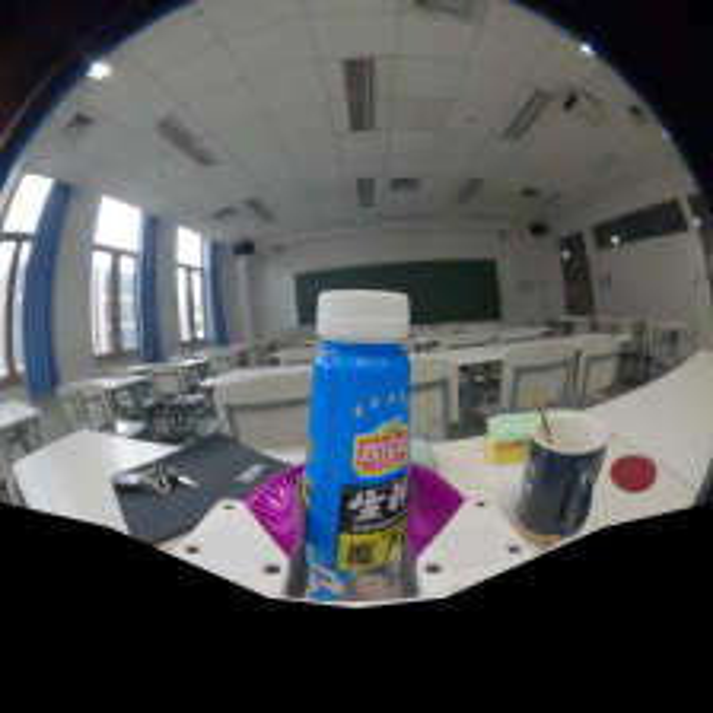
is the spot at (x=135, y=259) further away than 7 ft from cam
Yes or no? yes
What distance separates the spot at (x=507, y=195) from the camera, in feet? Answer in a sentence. That's 13.5 ft.
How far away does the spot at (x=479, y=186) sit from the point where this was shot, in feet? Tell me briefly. Roughly 12.8 ft.
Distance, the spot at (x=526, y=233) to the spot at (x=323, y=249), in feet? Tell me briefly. Just about 17.9 ft.
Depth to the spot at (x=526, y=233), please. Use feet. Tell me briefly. 19.6 ft or so.
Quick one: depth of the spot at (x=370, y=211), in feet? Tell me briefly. Depth: 16.6 ft.
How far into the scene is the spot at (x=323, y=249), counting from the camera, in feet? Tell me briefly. 20.5 ft.
